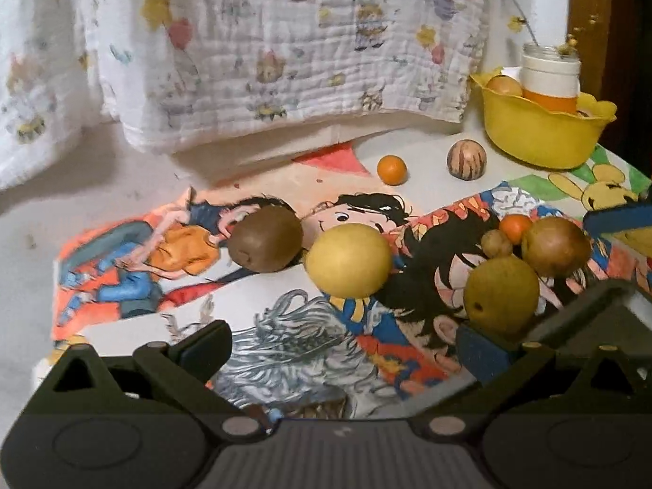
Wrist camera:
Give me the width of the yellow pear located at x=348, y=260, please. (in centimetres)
The yellow pear located at x=348, y=260: about 6.3 centimetres.

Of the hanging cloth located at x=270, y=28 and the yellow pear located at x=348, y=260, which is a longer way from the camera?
The hanging cloth, by depth.

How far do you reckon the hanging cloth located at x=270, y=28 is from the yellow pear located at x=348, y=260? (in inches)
Somewhere around 9.2 inches.

